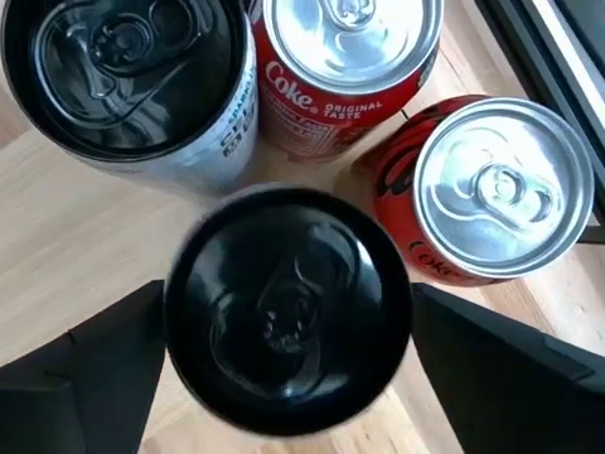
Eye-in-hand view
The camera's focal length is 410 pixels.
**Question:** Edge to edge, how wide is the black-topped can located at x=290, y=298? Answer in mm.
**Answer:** Looks like 58 millimeters.

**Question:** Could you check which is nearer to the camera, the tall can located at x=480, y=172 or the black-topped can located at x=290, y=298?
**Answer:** The black-topped can.

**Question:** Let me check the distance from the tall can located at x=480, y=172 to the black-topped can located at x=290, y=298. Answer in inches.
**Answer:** Best guess: 3.0 inches.

